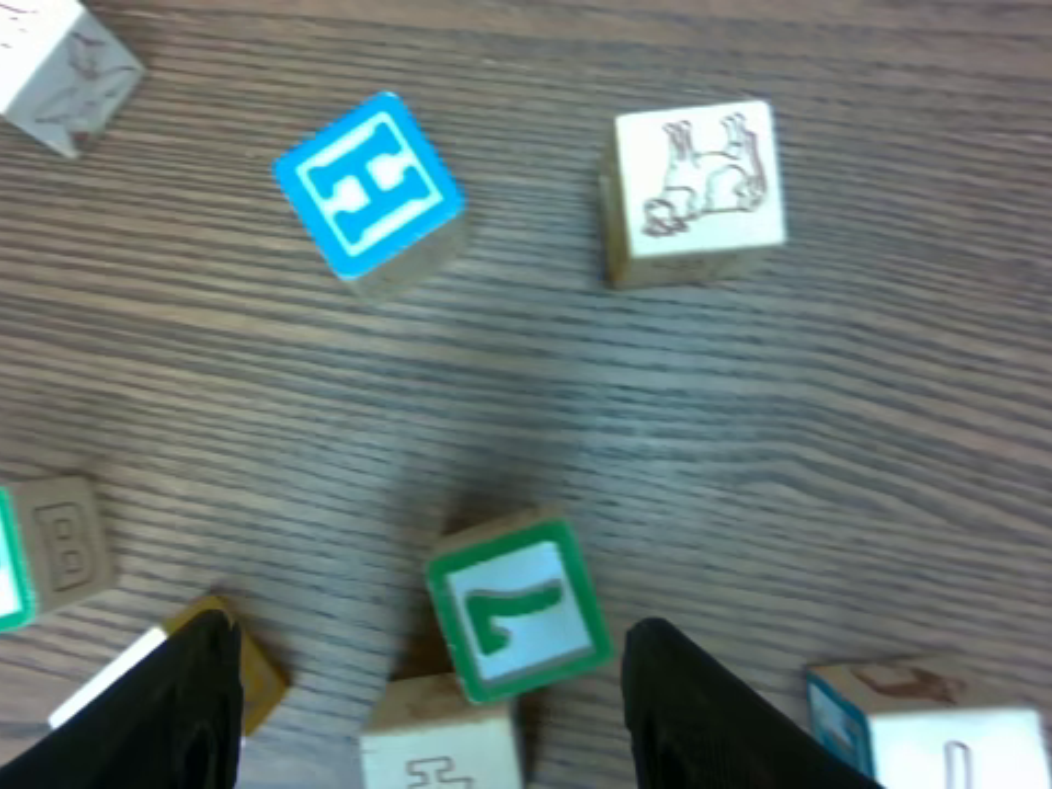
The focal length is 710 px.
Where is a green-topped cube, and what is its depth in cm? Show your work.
Pixel: (507, 570)
Opposite edges: (444, 628), (587, 580)
Apparent span = √((587 - 444)² + (628 - 580)²) = 151 px
True span ≈ 2.9 cm
Distance = focal length × true span / apparent span = 710 × 2.9 / 151 = 13.6 cm
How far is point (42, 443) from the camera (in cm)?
17.9
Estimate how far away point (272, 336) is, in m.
0.175
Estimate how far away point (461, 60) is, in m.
0.175
